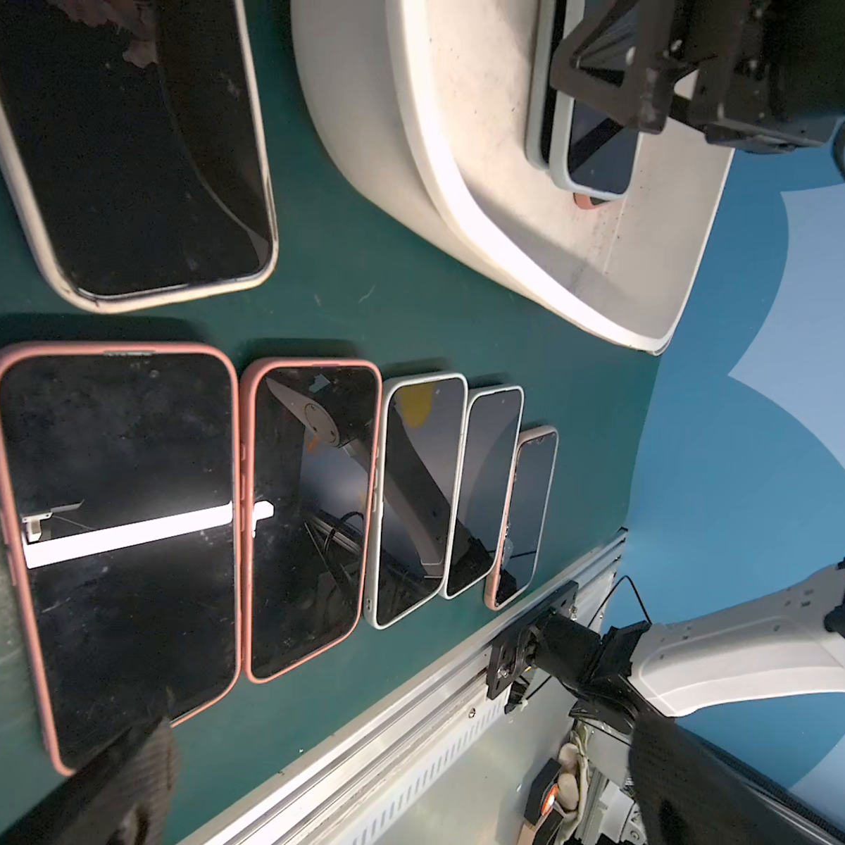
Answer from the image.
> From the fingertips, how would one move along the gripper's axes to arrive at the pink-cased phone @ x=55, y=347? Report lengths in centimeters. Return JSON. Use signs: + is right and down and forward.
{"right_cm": -10, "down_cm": -5, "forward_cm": 7}
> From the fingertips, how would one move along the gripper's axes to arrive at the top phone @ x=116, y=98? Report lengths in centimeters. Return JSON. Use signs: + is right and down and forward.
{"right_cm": -8, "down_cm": -11, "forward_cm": 10}
